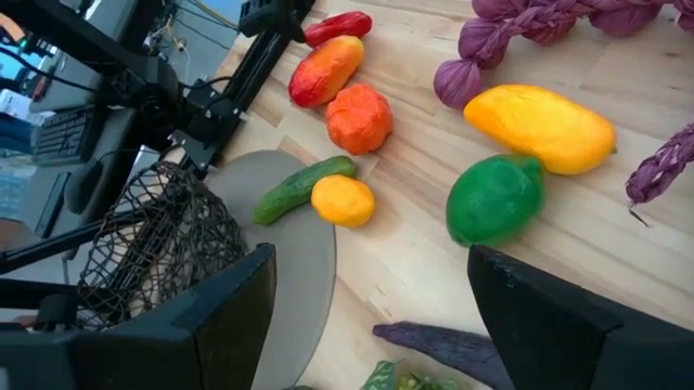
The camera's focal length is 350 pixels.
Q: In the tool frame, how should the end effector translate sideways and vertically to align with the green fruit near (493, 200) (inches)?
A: Move 4.0 in right and 1.5 in down.
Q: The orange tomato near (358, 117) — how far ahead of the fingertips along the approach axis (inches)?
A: Around 11.3 in forward.
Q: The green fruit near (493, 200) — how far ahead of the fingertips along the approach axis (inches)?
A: Around 5.8 in forward.
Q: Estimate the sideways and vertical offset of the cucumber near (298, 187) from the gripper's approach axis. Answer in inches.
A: Move 2.6 in left and 3.3 in down.
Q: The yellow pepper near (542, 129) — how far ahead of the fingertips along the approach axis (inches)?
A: Around 6.9 in forward.
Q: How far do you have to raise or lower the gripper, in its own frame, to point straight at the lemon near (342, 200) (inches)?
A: Shift 2.9 in down.
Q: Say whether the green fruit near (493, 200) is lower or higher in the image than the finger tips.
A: The green fruit near (493, 200) is higher in the image.
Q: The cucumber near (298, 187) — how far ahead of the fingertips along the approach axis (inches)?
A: Around 12.2 in forward.
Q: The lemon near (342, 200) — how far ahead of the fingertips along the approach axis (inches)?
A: Around 9.5 in forward.
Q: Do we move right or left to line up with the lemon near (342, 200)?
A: Left, no doubt.
